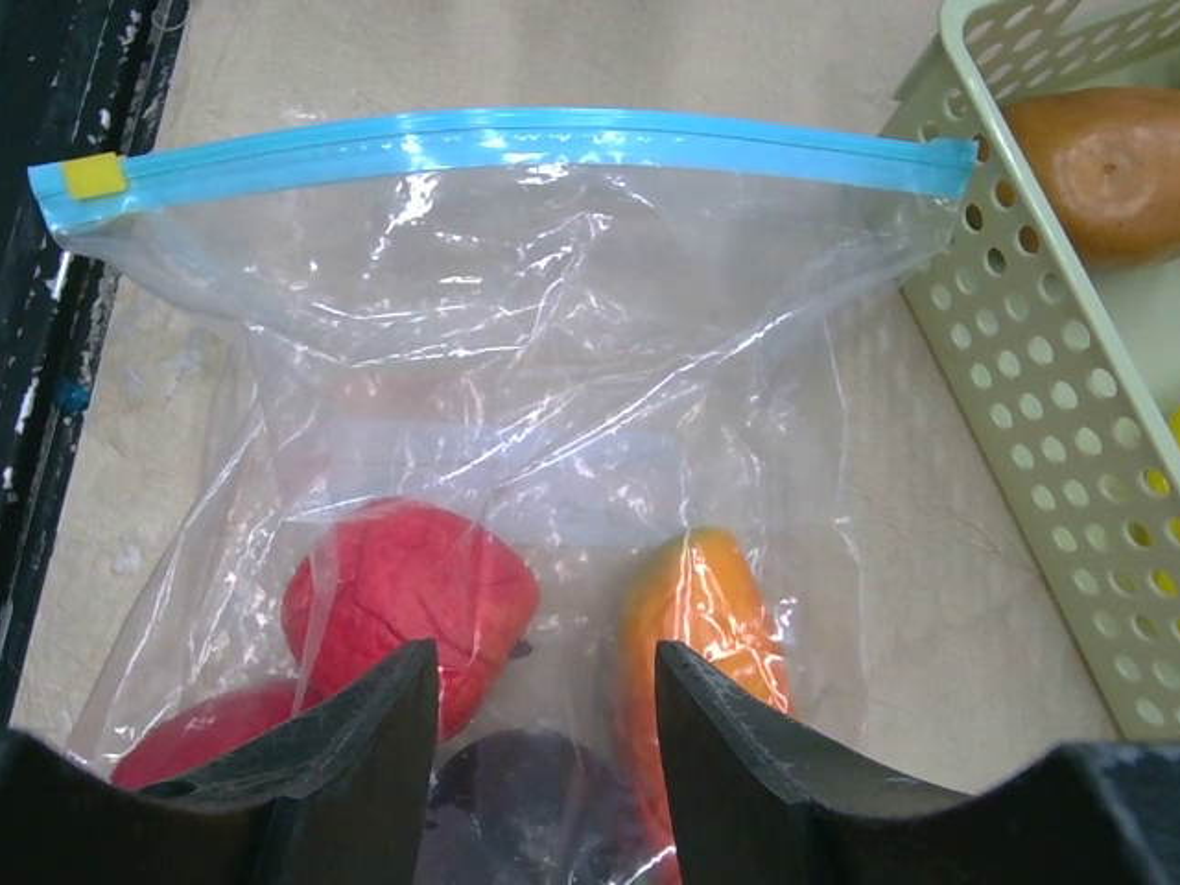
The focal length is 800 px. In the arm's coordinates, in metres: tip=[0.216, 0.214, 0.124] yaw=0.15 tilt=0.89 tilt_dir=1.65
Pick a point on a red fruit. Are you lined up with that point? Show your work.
Red fruit: pixel (426, 579)
Going straight down, the gripper lands at: (522, 626)
Error right in the picture ~ -0.026 m
Error up in the picture ~ 0.012 m
Picture right, in the arm's axes = (cos(yaw), sin(yaw)) = (cos(0.15), sin(0.15)) = (0.989, 0.149)
Picture up, in the arm's axes = (-sin(yaw), cos(yaw)) = (-0.149, 0.989)
Move = error right * picture right + error up * picture up = -0.026 * (0.989, 0.149) + 0.012 * (-0.149, 0.989) = (-0.028, 0.008) m
Goal = tip + move = (0.216, 0.214) + (-0.028, 0.008) = (0.188, 0.222) m
Distance to move = sqrt((-0.028)**2 + 0.008**2) = 0.029 m
Lined up (within 0.02 m)? 0.029 >= 0.02, so no
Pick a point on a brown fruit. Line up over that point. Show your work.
Brown fruit: pixel (1144, 157)
Going straight down, the gripper lands at: (522, 626)
Error right in the picture ~ 0.192 m
Error up in the picture ~ 0.140 m
Picture right, in the arm's axes = (cos(yaw), sin(yaw)) = (cos(0.15), sin(0.15)) = (0.989, 0.149)
Picture up, in the arm's axes = (-sin(yaw), cos(yaw)) = (-0.149, 0.989)
Move = error right * picture right + error up * picture up = 0.192 * (0.989, 0.149) + 0.140 * (-0.149, 0.989) = (0.169, 0.167) m
Goal = tip + move = (0.216, 0.214) + (0.169, 0.167) = (0.385, 0.381) m
Distance to move = sqrt(0.169**2 + 0.167**2) = 0.238 m
Lined up before moving (within 0.02 m)? 0.238 >= 0.02, so no
